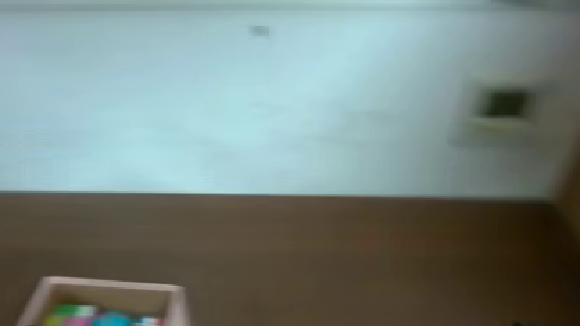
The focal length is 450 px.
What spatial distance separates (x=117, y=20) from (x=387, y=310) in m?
0.611

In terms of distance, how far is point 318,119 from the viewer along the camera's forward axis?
804 millimetres

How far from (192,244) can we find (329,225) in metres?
0.254

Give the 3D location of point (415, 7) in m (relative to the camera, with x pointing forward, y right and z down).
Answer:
(0.695, 0.187, -0.231)

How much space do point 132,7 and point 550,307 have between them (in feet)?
2.604

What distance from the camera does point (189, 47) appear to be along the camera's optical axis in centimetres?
71.7

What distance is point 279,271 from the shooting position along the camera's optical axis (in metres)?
0.747

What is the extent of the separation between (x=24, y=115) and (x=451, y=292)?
31.09 inches

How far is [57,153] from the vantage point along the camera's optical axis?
2.703 ft

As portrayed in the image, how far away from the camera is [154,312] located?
2.053 feet

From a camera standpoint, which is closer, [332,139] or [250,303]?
[250,303]

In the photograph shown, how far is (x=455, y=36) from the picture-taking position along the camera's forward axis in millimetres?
725

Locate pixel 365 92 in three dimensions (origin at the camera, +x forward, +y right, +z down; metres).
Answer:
(0.775, 0.127, -0.118)

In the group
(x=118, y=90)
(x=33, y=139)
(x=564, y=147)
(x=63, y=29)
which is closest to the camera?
(x=63, y=29)

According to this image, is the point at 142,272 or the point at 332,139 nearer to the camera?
the point at 142,272

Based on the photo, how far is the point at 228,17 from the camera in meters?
0.691

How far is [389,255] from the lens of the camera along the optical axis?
78.6 centimetres

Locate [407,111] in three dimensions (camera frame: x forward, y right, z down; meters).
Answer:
(0.800, 0.203, -0.088)

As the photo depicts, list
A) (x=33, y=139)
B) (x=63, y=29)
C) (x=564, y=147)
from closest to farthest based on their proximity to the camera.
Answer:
(x=63, y=29)
(x=33, y=139)
(x=564, y=147)

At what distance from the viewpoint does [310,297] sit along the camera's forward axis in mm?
709

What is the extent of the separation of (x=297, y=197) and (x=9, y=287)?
530 millimetres

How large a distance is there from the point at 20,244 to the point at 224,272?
0.375m

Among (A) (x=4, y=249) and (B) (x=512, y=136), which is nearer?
(A) (x=4, y=249)
